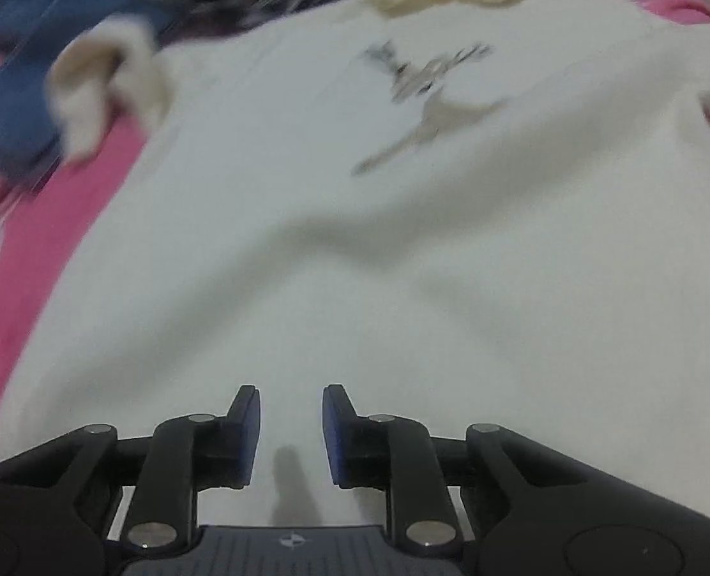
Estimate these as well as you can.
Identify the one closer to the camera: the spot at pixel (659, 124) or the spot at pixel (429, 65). the spot at pixel (659, 124)
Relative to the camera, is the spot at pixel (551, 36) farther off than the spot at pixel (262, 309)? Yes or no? yes
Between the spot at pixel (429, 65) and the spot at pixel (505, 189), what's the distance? 6.8 inches
